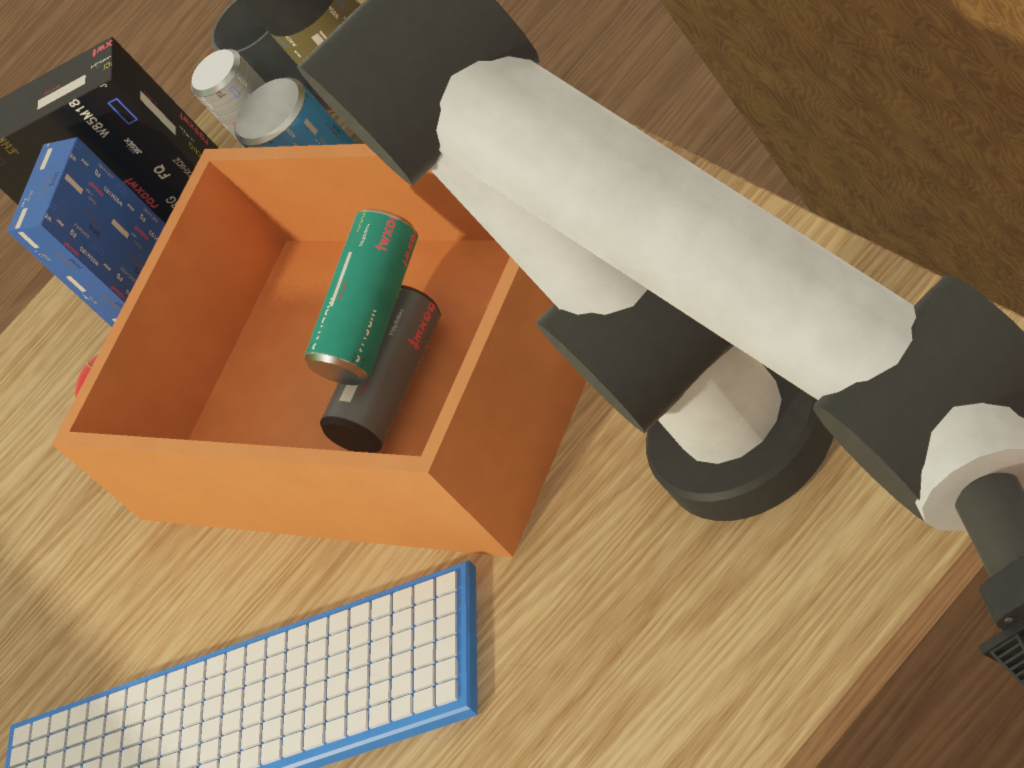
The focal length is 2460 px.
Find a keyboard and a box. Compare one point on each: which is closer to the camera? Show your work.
Keyboard: pixel (284, 691), depth: about 185.5 cm
Box: pixel (85, 226), depth: about 211.6 cm
Comparison: 185.5 < 211.6
Closer to the camera: keyboard
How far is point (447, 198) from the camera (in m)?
2.006
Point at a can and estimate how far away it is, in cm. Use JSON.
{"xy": [388, 379], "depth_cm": 195.2}
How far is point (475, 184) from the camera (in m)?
1.577
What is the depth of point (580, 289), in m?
1.612
